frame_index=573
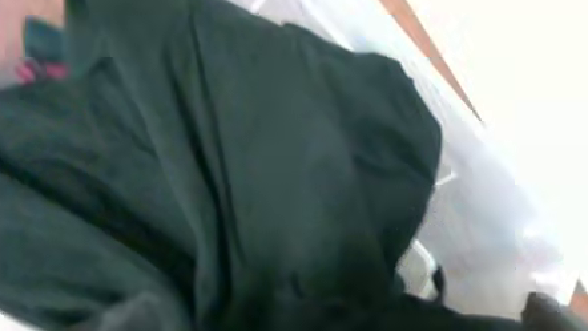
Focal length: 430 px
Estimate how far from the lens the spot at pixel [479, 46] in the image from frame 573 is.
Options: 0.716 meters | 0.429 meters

0.429 meters

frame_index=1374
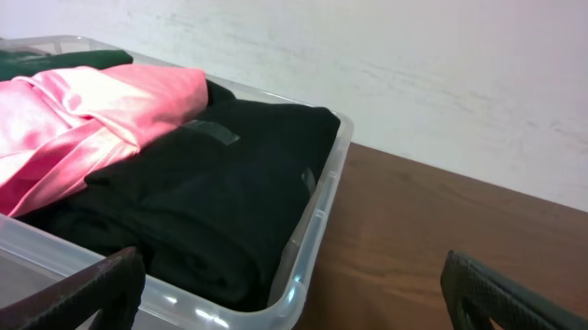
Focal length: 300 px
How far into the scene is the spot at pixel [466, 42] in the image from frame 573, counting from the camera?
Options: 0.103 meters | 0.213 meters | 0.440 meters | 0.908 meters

0.440 meters

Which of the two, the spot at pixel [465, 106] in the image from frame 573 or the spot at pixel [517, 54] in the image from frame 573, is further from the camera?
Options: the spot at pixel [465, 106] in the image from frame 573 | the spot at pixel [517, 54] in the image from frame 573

the spot at pixel [465, 106] in the image from frame 573

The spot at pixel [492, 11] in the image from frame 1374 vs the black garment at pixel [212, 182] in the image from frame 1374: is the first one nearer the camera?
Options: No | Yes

No

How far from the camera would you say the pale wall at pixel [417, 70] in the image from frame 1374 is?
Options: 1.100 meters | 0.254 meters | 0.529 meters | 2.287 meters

0.529 meters

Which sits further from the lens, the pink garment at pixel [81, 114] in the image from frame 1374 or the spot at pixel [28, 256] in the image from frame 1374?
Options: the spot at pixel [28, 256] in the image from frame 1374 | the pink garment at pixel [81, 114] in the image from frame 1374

the pink garment at pixel [81, 114] in the image from frame 1374

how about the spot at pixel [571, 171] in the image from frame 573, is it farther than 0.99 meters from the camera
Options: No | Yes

No

